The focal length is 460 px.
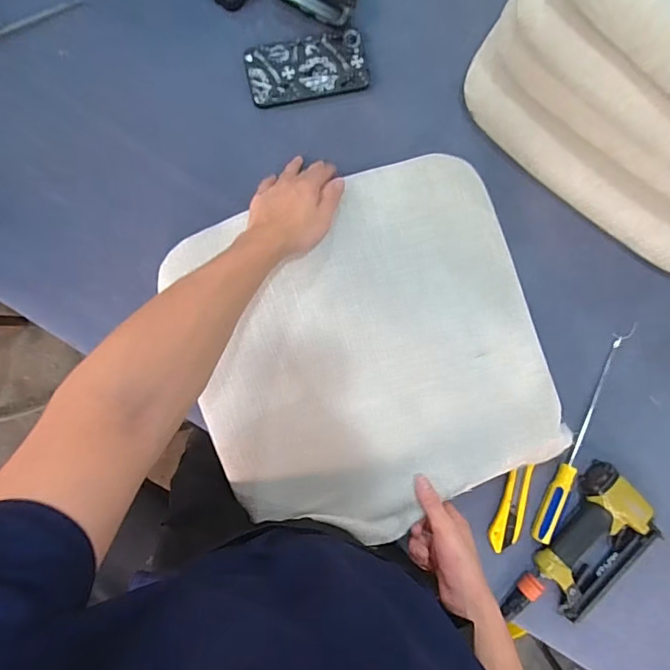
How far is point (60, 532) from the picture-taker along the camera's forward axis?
21.0 centimetres

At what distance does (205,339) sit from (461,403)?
35.7 centimetres

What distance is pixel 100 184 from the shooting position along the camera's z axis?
2.060ft

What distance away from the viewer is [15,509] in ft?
0.685

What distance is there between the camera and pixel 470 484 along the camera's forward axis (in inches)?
23.60

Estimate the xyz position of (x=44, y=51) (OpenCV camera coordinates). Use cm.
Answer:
(-38.0, -37.1, 60.7)

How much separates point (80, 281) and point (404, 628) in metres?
0.567

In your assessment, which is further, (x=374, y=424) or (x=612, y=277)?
(x=612, y=277)

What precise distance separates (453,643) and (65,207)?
0.663m

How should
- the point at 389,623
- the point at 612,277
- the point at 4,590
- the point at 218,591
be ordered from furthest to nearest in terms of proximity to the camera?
the point at 612,277, the point at 389,623, the point at 218,591, the point at 4,590

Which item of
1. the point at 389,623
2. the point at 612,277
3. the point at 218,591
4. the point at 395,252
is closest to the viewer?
the point at 218,591

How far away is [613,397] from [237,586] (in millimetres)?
609

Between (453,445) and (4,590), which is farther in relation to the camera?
(453,445)

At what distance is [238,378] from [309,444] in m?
0.120

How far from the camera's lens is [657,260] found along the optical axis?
2.111ft

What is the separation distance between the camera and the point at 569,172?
24.27 inches

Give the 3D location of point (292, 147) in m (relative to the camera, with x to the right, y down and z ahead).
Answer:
(-0.059, -0.261, 0.648)

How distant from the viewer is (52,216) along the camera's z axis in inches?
24.44

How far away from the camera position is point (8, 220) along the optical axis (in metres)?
0.613

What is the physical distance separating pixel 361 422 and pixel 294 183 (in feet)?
0.989

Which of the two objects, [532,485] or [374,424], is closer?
[374,424]

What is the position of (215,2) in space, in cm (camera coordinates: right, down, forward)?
(-16.0, -44.4, 62.1)

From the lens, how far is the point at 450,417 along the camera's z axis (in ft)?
1.946
